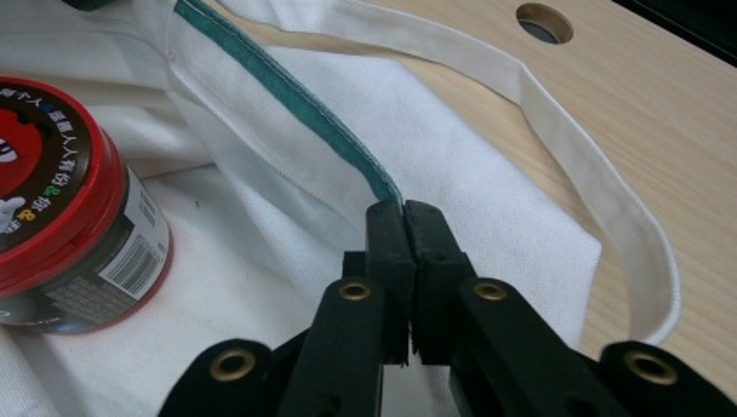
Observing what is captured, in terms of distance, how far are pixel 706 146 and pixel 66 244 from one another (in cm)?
36.8

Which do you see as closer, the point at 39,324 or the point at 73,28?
the point at 39,324

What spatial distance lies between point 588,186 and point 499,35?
0.452 feet

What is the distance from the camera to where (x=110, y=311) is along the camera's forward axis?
0.139 meters

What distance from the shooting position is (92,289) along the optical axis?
121mm

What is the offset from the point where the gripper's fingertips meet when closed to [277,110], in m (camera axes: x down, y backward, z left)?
(-0.038, -0.008, 0.038)

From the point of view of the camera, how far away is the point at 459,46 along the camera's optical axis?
25.1 centimetres

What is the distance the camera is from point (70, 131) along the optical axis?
10.8 centimetres

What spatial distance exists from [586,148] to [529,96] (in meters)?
0.051

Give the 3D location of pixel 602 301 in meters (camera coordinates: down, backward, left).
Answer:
(0.049, -0.197, -0.123)

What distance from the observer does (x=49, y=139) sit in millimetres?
105

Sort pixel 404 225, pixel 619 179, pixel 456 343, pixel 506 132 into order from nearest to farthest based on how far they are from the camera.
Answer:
pixel 456 343 → pixel 404 225 → pixel 619 179 → pixel 506 132

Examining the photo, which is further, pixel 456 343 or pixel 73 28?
pixel 73 28

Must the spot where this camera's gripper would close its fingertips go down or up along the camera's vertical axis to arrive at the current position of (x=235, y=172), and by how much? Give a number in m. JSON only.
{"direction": "up", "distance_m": 0.021}

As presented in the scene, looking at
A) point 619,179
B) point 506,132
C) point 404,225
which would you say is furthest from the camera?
point 506,132

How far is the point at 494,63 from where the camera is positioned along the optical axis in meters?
0.251

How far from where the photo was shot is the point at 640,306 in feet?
0.633

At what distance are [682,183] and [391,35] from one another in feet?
0.706

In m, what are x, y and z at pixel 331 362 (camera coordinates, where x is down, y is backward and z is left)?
(0.022, -0.054, 0.005)

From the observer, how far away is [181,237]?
172mm

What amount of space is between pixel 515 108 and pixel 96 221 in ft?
0.789

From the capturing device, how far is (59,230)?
97mm

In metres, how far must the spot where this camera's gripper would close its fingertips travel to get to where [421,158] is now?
0.085

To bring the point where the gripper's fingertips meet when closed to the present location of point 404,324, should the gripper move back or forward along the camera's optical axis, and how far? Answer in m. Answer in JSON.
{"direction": "back", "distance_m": 0.034}

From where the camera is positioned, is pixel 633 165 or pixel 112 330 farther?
pixel 633 165

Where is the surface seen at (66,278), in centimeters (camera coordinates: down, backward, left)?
(2.1, -10.9, 8.7)

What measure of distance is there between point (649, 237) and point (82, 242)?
24.9 centimetres
